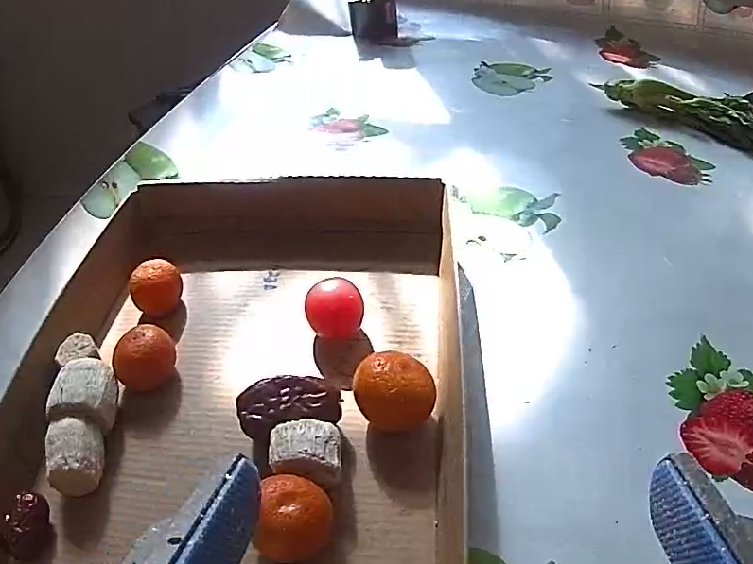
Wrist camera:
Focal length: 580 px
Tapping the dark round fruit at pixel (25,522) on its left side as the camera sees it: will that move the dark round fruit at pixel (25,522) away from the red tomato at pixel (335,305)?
no
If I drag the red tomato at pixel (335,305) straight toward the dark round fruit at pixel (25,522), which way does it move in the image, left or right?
left
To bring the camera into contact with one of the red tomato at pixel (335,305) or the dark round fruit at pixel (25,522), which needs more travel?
the red tomato
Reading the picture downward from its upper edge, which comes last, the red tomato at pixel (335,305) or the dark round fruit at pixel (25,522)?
the dark round fruit
